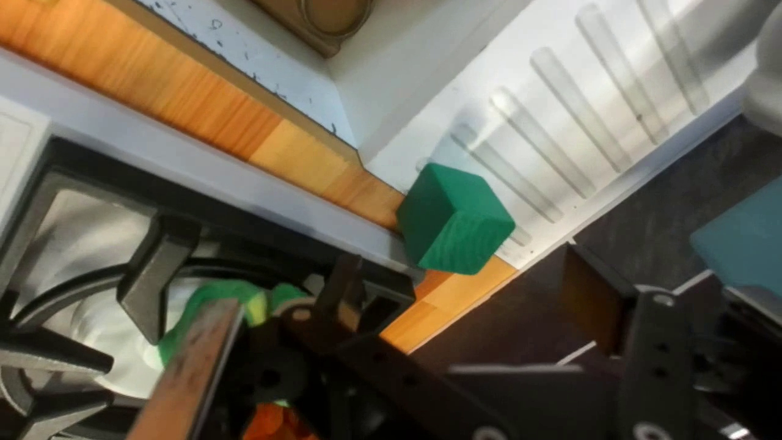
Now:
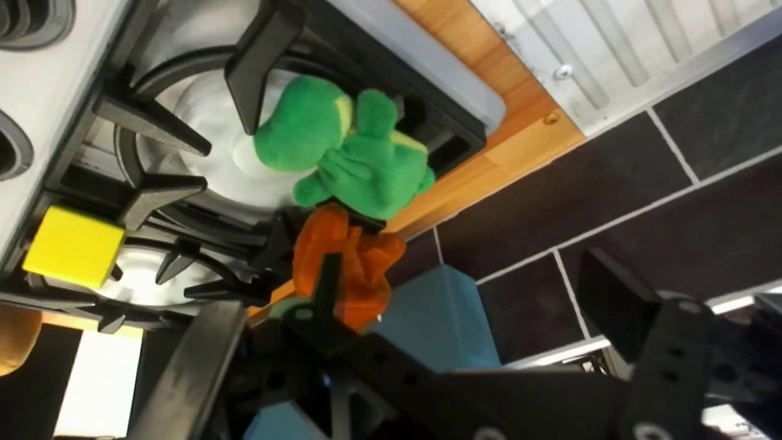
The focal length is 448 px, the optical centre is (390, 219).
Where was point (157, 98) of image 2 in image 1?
[46, 323]
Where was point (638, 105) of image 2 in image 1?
[560, 237]
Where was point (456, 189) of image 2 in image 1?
[402, 333]
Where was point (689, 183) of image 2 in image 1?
hidden
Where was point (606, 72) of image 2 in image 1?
[522, 215]
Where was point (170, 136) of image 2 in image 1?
[60, 363]
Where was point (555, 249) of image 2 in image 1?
hidden
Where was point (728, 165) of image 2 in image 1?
hidden
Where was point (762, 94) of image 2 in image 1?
[667, 222]
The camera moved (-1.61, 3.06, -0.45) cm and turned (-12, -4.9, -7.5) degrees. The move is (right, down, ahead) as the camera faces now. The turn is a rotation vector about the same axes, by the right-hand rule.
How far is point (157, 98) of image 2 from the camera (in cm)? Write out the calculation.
In image 1: (46, 323)
Lens distortion: small
Without the rotation = (46, 323) rotated by (12, 4.9, 7.5) degrees = (104, 185)
Parallax in y = 185 - 98 = 87 px
Pixels from centre = 185 - 219 = -34 px
Depth = (focal length × move down - pixels from centre × move ahead) / parallax = (448 × 3.06 - (-34) × (-0.45)) / 87 = (1370.88 - 15.3) / 87 = 1355.58 / 87 = 15.6 cm
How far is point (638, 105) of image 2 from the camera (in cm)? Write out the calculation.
In image 1: (560, 237)
Lens distortion: small
Without the rotation = (560, 237) rotated by (12, 4.9, 7.5) degrees = (609, 167)
Parallax in y = 167 - 105 = 62 px
Pixels from centre = 167 - 219 = -52 px
Depth = (focal length × move down - pixels from centre × move ahead) / parallax = (448 × 3.06 - (-52) × (-0.45)) / 62 = (1370.88 - 23.4) / 62 = 1347.48 / 62 = 21.7 cm
